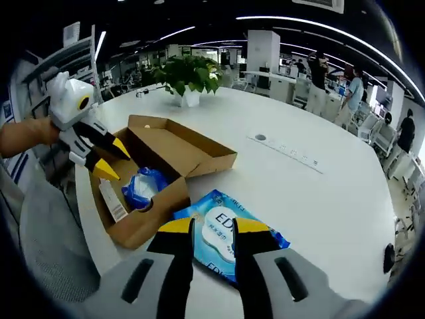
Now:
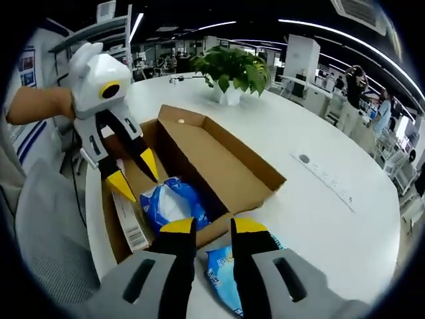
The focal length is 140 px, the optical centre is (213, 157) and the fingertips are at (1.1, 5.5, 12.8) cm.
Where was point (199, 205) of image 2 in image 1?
[165, 182]
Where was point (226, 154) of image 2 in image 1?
[186, 145]
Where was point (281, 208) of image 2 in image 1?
[238, 177]
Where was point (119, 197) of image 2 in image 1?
[105, 184]
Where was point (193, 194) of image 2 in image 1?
[159, 175]
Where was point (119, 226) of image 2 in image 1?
[106, 208]
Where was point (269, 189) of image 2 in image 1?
[224, 163]
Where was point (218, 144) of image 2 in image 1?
[179, 139]
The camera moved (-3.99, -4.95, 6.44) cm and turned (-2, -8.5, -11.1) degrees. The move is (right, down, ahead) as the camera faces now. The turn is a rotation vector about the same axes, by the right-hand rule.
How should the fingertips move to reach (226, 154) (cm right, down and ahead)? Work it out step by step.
Match in image 1: (186, 145)
Lens distortion: small
Without the rotation = (186, 145) rotated by (2, 8.5, 11.1) degrees = (210, 137)
Disparity in y = 137 - 154 = -17 px
Pixels from centre = 137 - 157 = -20 px
Depth = (focal length · move down - pixels from centre · move ahead) / disparity = (140 · (-4.95) - (-20) · 6.44) / (-17) = (-693 - (-128.8)) / (-17) = -564.2 / (-17) = 33.2 cm
Right of the camera = (x - centre x) · depth / focal length = (226 - 213) · 33.2 / 140 = 3.1 cm
Down from the camera = (y - centre y) · depth / focal length = (154 - 157) · 33.2 / 140 = -0.7 cm
From the fingertips = (right, down, depth) - fingertips = (3.1, -0.7, 33.2) - (1.1, 5.5, 12.8) = (2.0, -6.2, 20.4) cm
Would closing now pinch that exact spot? no
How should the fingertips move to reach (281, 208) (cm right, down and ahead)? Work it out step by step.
Match in image 1: (238, 177)
Lens distortion: too large to triangulate
Estimated depth ≈ 25.2 cm
Right of the camera ≈ 14.1 cm
Down from the camera ≈ 10.6 cm
From the fingertips = (right, down, depth) - fingertips = (14.1, 10.6, 25.2) - (1.1, 5.5, 12.8) = (13.0, 5.1, 12.4) cm
Would closing now pinch that exact spot? no
